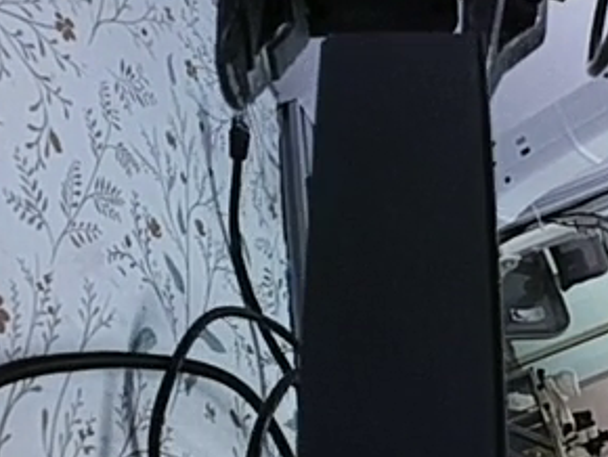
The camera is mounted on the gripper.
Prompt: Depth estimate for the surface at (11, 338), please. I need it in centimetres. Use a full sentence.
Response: Looking through the camera, the surface at (11, 338) is about 23.9 centimetres away.

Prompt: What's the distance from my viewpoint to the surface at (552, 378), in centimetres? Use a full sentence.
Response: The distance from the camera to the surface at (552, 378) is 356.1 centimetres.

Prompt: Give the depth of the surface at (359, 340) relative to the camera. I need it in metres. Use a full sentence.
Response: The range from the camera to the surface at (359, 340) is 0.086 metres.

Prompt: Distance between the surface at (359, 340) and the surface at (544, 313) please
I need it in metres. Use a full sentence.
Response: Going straight from the surface at (359, 340) to the surface at (544, 313) covers 2.018 metres.

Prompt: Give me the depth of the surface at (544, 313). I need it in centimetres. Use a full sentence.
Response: From where the picture was taken, the surface at (544, 313) is about 197.1 centimetres away.

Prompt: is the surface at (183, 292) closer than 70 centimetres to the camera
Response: yes

